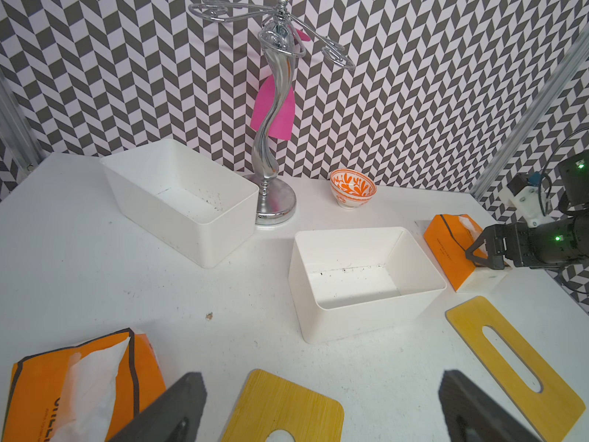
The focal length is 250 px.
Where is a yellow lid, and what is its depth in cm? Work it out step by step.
Pixel: (282, 409)
Opposite edges: (236, 405), (341, 405)
Size in the image = 341 − 236 = 105 px
Real size ≈ 12.8 cm
Distance = focal length × real size ÷ size in the image = 250 × 12.8 ÷ 105 = 30.5 cm
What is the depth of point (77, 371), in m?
0.21
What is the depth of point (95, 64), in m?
0.45
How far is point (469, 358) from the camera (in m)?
0.40
